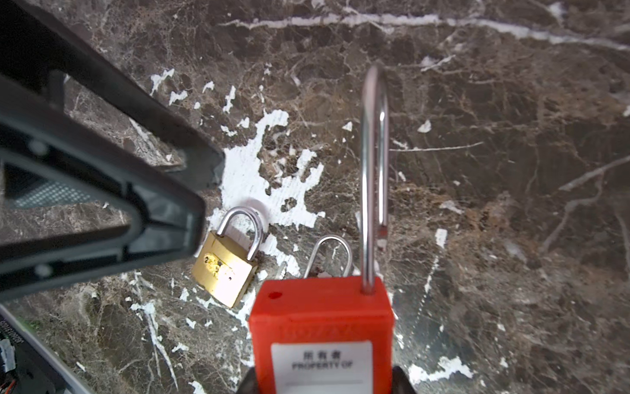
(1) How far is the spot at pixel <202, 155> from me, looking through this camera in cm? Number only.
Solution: 11.9
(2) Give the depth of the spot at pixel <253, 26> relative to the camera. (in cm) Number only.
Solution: 24.2
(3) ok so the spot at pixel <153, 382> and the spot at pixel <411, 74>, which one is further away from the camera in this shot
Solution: spot at pixel <153, 382>
